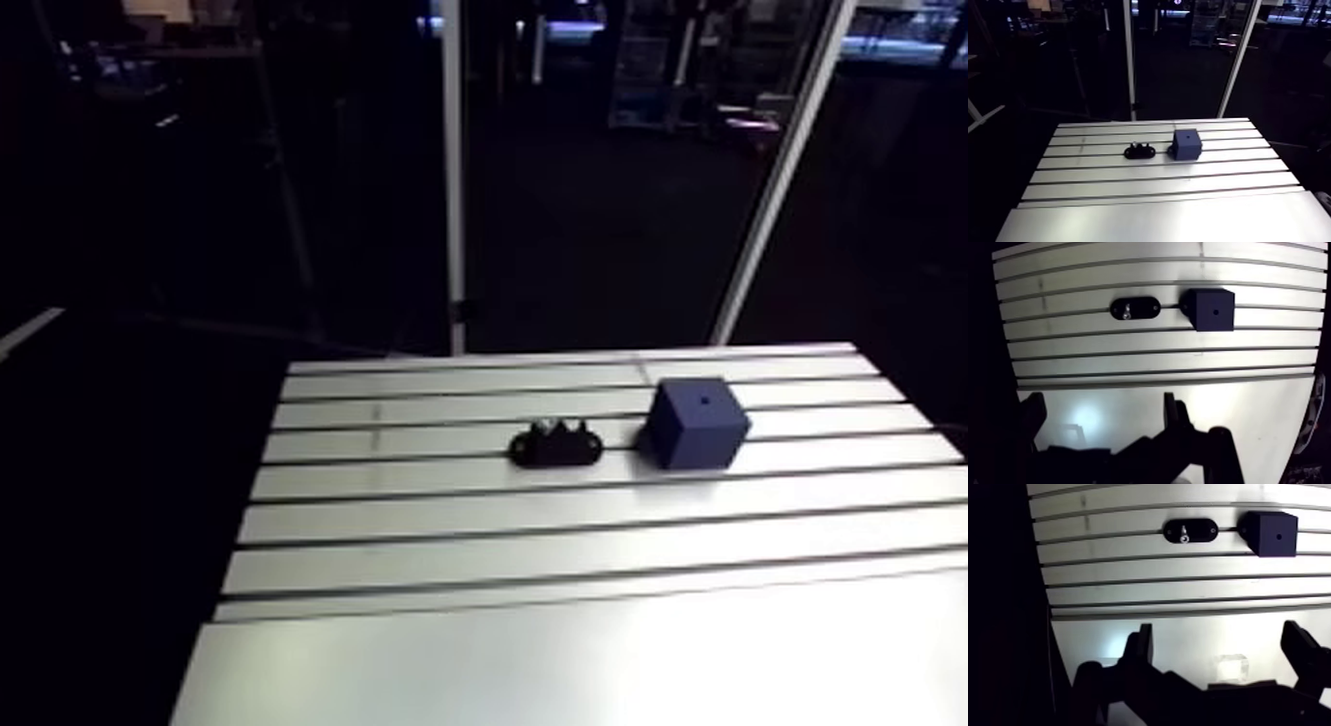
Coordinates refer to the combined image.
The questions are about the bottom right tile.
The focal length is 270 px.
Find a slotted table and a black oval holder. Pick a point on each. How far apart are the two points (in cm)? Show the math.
Slotted table: at (1156, 589), depth ≈ 55.9 cm
Black oval holder: at (1188, 532), depth ≈ 49.0 cm
Difference in the image plane ≈ 12.3 cm
Depth difference = 55.9 − 49.0 = 6.9 cm
Straight-line distance = √(difference in the image plane² + depth difference²) = √(12.3² + 6.9²) = 14.1 cm
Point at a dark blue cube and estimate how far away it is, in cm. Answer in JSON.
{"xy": [1271, 532], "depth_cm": 43.6}
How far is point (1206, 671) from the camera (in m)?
0.636
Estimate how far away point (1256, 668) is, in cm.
63.5
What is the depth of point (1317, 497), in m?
0.468
